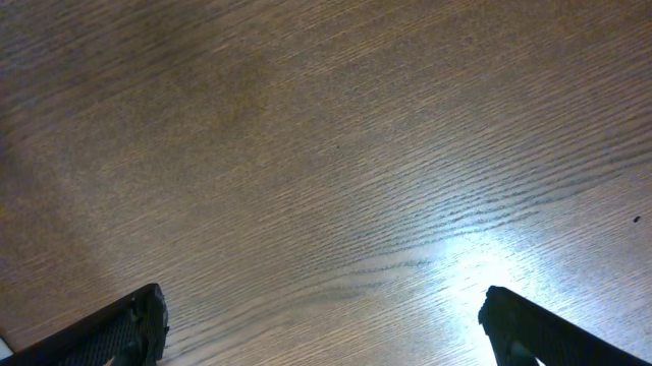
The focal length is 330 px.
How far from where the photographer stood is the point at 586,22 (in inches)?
7.44

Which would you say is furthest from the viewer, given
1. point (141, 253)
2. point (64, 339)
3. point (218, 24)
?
point (141, 253)

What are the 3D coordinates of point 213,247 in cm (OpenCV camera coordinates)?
(-6.7, 4.0, 20.2)

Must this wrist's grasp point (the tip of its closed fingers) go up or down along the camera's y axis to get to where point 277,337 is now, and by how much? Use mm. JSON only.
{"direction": "down", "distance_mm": 67}

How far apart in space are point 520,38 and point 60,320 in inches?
12.83

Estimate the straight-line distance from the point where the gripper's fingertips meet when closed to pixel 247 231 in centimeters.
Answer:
11.6

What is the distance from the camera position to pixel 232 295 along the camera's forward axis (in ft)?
0.684

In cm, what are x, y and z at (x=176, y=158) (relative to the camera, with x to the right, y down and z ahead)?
(-8.4, -1.4, 19.0)

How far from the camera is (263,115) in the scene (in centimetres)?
18.8

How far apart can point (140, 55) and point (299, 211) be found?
12.3 cm

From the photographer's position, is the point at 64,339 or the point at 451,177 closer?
the point at 64,339

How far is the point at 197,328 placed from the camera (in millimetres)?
212

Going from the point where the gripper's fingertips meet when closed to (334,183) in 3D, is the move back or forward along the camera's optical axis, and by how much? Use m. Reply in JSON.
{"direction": "forward", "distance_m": 0.104}

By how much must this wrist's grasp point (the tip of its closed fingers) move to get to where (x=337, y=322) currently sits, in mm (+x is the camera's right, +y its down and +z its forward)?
(10, 58, 122)

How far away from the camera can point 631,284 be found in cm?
22.5

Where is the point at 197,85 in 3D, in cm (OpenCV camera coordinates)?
(-7.0, -5.3, 18.3)

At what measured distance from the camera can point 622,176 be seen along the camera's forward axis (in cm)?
20.9

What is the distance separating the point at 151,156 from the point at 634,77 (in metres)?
0.289

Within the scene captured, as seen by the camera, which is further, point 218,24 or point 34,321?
point 34,321

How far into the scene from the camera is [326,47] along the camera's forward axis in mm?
183

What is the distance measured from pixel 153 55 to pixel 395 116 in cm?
13.9

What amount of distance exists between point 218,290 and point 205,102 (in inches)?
4.54

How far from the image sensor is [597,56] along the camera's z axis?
19.3cm

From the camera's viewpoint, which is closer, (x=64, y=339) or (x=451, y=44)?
(x=64, y=339)

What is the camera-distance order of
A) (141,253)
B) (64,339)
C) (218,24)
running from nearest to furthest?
(64,339) < (218,24) < (141,253)

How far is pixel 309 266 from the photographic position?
20.8 cm

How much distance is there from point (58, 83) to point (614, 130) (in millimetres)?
326
